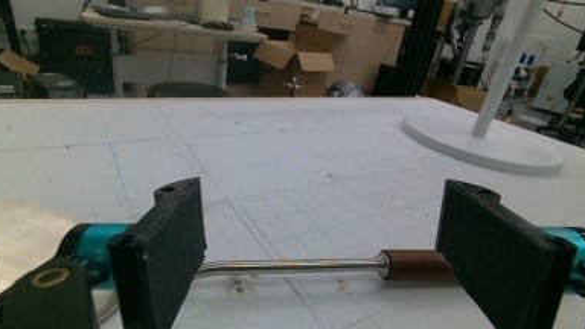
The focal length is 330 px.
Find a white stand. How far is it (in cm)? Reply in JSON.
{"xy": [503, 153], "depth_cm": 40.7}
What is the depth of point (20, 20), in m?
2.345
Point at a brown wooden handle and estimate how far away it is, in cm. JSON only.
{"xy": [418, 265], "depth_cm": 18.4}
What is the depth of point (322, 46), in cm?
250.3
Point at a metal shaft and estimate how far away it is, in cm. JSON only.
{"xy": [378, 264], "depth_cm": 18.4}
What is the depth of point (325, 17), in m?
2.757
